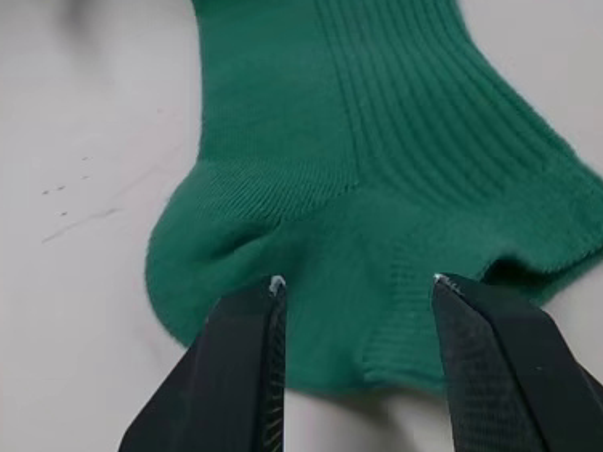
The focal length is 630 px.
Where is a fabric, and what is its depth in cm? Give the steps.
Pixel: (369, 157)
Endpoints: (146, 271), (470, 43)
Size in the image = sqrt((470 - 146)^2 + (271 - 43)^2) = 396 px
Actual size: about 10.2 cm
Distance from the camera = focal length * actual size / size in the image = 630 * 10.2 / 396 = 16.2 cm
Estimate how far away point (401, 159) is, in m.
0.149
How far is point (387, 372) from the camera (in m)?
0.117
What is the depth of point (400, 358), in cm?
11.8
